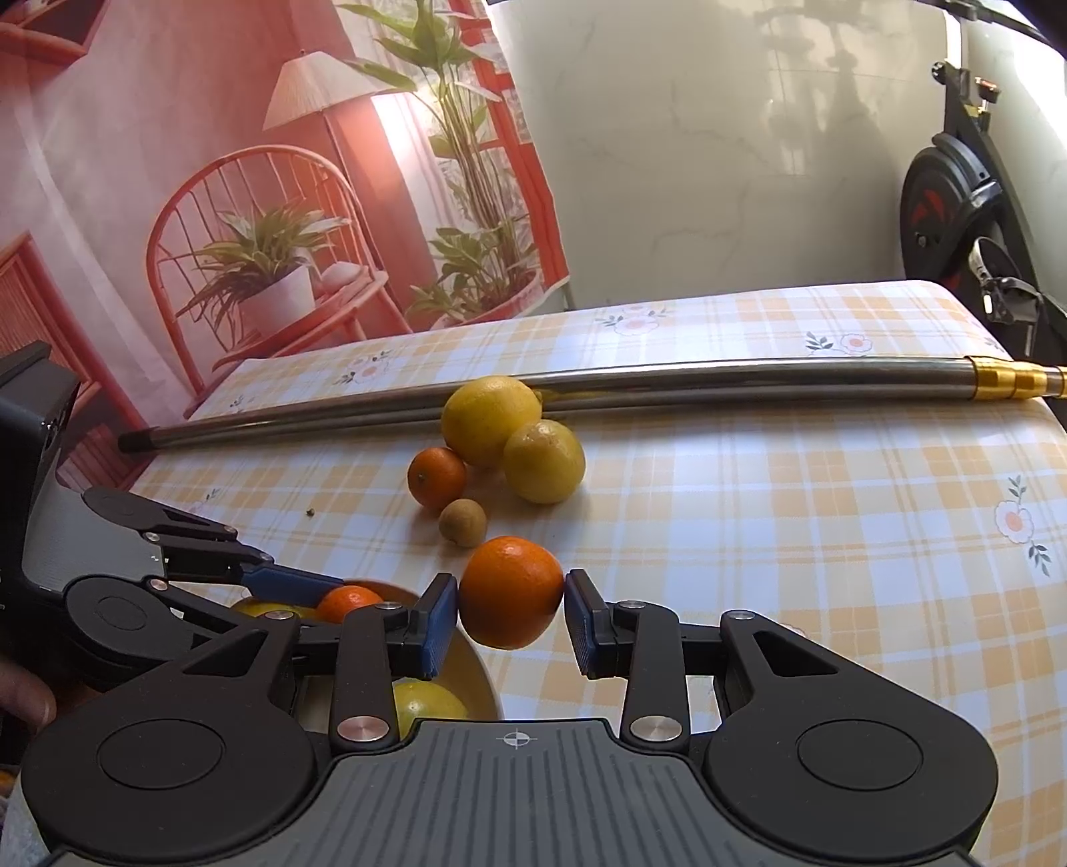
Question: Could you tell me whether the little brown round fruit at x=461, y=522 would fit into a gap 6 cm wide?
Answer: yes

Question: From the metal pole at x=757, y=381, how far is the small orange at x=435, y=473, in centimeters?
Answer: 20.7 cm

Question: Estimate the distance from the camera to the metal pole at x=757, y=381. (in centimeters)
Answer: 28.1 cm

